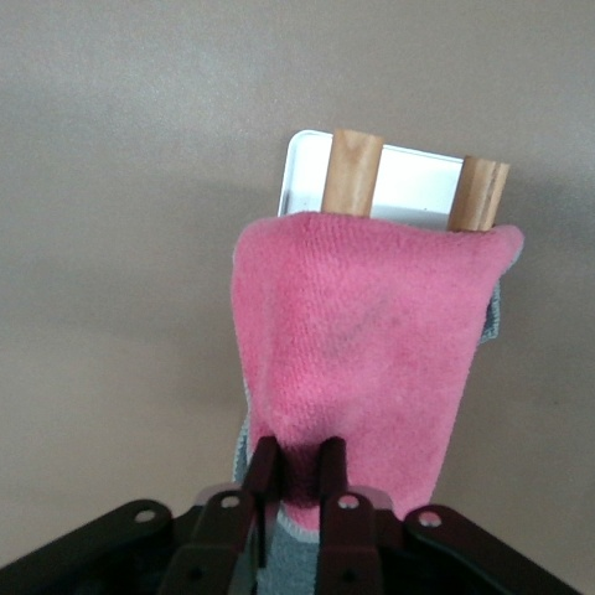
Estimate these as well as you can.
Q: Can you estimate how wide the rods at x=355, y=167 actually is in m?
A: Just about 0.014 meters.
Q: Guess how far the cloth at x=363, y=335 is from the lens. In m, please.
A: About 0.146 meters.
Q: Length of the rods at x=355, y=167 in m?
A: It's about 0.023 meters long.
